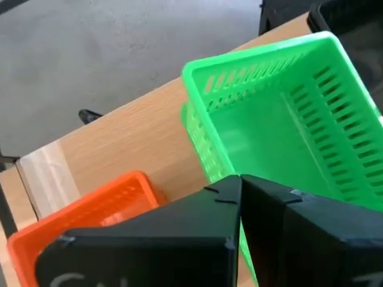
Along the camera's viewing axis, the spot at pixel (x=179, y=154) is 249 millimetres out.
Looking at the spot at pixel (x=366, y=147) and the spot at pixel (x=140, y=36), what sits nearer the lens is the spot at pixel (x=366, y=147).
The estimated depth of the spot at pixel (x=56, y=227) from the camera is 206 millimetres.
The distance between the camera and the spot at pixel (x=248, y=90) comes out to 203 millimetres.
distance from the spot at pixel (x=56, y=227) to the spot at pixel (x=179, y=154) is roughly 115 millimetres
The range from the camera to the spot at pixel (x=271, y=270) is 64 millimetres.
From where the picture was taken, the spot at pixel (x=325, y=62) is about 175 millimetres away.
